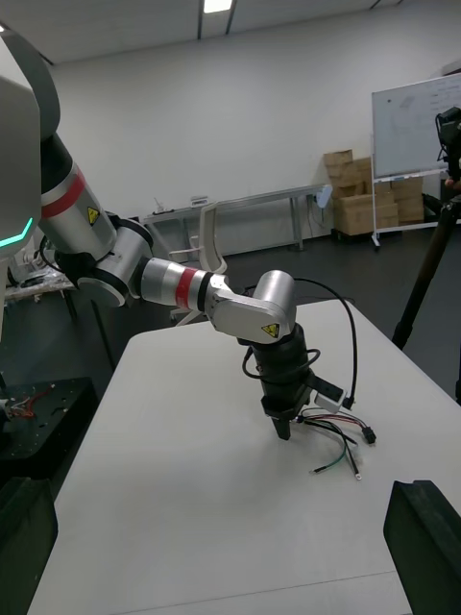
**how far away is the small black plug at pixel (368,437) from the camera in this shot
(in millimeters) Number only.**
628

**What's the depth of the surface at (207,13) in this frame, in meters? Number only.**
3.985

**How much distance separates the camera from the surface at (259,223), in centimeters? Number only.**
521.1

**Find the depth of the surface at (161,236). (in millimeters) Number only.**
5005

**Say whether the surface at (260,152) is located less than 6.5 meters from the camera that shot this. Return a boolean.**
true

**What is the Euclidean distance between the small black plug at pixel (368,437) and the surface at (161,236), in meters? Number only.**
4.656

